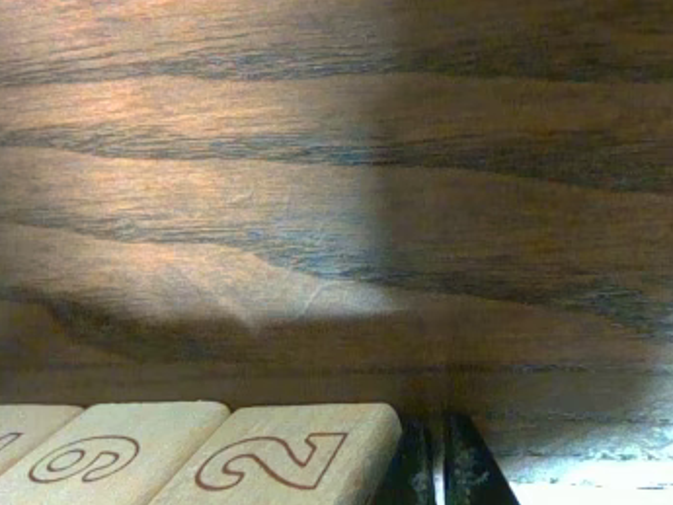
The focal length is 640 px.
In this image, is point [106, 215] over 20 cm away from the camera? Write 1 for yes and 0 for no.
0
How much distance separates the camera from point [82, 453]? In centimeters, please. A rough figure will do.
Point [82, 453] sits about 11 cm away.
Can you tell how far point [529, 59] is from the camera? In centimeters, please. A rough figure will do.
The camera is 7 cm from point [529, 59].
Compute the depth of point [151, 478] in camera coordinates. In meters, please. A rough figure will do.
Its depth is about 0.10 m.
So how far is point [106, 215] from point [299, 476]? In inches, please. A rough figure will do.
Roughly 2 in.
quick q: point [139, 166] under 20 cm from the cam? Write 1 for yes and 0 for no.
1
